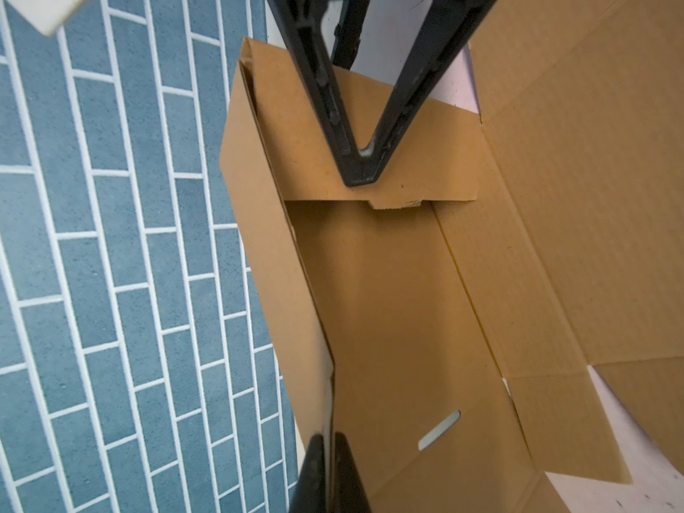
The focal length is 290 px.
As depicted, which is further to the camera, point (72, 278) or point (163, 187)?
point (163, 187)

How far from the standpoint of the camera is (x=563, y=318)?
167 mm

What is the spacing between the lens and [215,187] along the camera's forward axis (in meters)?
0.403

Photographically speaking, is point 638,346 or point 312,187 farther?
point 638,346

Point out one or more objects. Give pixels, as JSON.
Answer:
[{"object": "long side wall", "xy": [278, 266]}]

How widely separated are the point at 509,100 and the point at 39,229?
0.438 metres

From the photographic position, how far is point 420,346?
176 millimetres

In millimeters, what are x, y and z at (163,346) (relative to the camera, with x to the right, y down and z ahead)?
(-240, 114, 367)

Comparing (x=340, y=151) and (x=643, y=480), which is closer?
(x=340, y=151)

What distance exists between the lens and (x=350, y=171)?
123 millimetres

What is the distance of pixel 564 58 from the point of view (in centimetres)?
15.0

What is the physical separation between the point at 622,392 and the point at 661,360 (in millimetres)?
25

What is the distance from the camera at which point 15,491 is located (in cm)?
28.7

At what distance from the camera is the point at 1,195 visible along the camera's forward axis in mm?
276

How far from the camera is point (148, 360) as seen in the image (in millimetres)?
357

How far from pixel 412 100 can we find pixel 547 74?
0.335 ft

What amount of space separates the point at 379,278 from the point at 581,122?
12.0 centimetres

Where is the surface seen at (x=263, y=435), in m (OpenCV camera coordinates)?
(-0.134, 0.286, 0.467)
